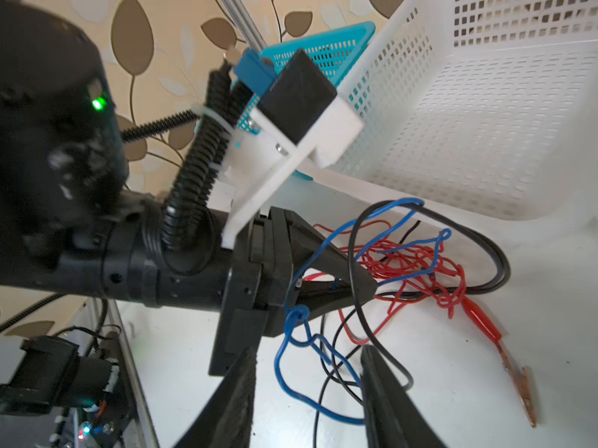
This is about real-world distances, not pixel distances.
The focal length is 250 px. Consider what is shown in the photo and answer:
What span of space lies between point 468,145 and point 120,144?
0.344 meters

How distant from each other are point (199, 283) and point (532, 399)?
0.796 ft

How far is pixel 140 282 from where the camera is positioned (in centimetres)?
12.5

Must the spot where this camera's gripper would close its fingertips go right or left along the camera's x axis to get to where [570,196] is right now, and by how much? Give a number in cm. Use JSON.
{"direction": "right", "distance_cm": 15.1}

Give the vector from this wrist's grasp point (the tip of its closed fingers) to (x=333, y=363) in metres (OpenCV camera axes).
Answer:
(0.034, 0.085, 0.163)

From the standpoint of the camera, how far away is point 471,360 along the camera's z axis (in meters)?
0.206

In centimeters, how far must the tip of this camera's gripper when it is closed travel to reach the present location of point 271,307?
5.0

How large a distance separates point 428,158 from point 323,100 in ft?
0.858

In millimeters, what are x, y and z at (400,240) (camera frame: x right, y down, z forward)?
(119, 18, 288)

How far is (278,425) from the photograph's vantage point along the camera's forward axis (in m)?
0.267

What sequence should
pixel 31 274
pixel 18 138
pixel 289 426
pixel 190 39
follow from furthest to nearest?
pixel 190 39
pixel 289 426
pixel 31 274
pixel 18 138

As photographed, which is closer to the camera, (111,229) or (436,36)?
(111,229)

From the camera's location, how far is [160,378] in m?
0.393

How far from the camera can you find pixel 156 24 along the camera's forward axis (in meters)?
0.586

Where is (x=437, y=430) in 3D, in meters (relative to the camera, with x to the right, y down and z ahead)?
(0.110, 0.153, 0.198)

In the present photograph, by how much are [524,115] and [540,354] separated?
0.794 feet

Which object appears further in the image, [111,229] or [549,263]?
[549,263]

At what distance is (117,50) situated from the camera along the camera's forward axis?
1.833 ft

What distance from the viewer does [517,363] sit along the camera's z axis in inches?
7.52

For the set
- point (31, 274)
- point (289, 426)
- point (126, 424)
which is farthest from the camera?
point (126, 424)

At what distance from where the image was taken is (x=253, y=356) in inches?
3.61

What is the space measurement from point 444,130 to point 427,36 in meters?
0.158

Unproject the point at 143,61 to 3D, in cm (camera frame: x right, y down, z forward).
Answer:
(-36.3, -35.6, 59.2)

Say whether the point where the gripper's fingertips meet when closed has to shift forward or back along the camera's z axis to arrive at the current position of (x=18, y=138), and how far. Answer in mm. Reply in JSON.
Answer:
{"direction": "back", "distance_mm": 20}

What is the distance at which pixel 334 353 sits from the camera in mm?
252

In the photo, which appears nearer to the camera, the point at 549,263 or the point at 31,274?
the point at 31,274

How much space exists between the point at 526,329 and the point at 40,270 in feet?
1.030
